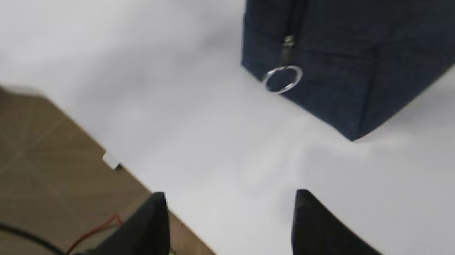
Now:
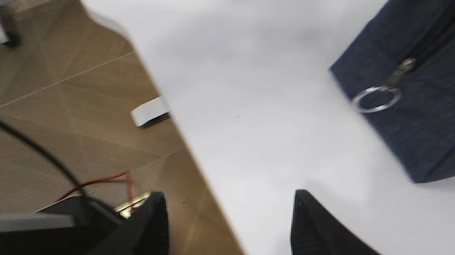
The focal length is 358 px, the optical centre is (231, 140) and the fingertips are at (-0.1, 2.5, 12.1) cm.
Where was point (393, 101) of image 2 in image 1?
[299, 76]
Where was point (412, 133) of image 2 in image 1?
[327, 98]
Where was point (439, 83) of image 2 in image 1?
[321, 50]
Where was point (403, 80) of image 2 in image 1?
[293, 56]
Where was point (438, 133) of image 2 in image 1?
[346, 91]
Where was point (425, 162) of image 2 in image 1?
[350, 120]
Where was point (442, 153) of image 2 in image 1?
[359, 107]
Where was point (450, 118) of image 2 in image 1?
[348, 75]
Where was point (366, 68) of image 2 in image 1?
[262, 54]
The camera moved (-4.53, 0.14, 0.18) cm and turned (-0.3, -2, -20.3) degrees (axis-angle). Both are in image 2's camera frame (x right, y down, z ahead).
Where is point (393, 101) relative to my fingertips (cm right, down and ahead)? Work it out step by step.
Same point in image 1: (299, 76)
Lens distortion: small
With the camera's turn undone = (299, 76) rotated by (0.3, 2, 20.3) degrees = (330, 104)
Parallax in x = 330 - 393 = -63 px
Pixels from centre = 330 - 231 = 99 px
Depth = (focal length * move right - pixels from centre * move ahead) / parallax = (358 * (-4.53) - 99 * 0.18) / (-63) = (-1621.74 - 17.82) / (-63) = -1639.56 / (-63) = 26.0 cm
Right of the camera = (x - centre x) * depth / focal length = (393 - 231) * 26.0 / 358 = 11.8 cm
Down from the camera = (y - centre y) * depth / focal length = (101 - 140) * 26.0 / 358 = -2.8 cm
From the fingertips = (right, down, depth) - fingertips = (11.8, -2.8, 26.0) - (-0.1, 2.5, 12.1) = (11.9, -5.3, 13.9) cm
Between the fingers? no
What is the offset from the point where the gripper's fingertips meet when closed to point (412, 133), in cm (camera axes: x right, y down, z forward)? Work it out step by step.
Same point in image 1: (327, 98)
Lens distortion: small
With the camera's turn undone = (327, 98) rotated by (0.3, 2, 20.3) degrees = (349, 134)
Parallax in x = 349 - 412 = -63 px
Pixels from centre = 349 - 231 = 118 px
Depth = (focal length * move right - pixels from centre * move ahead) / parallax = (358 * (-4.53) - 118 * 0.18) / (-63) = (-1621.74 - 21.24) / (-63) = -1642.98 / (-63) = 26.1 cm
Right of the camera = (x - centre x) * depth / focal length = (412 - 231) * 26.1 / 358 = 13.2 cm
Down from the camera = (y - centre y) * depth / focal length = (133 - 140) * 26.1 / 358 = -0.5 cm
From the fingertips = (right, down, depth) - fingertips = (13.2, -0.5, 26.1) - (-0.1, 2.5, 12.1) = (13.3, -3.0, 14.0) cm
Between the fingers? no
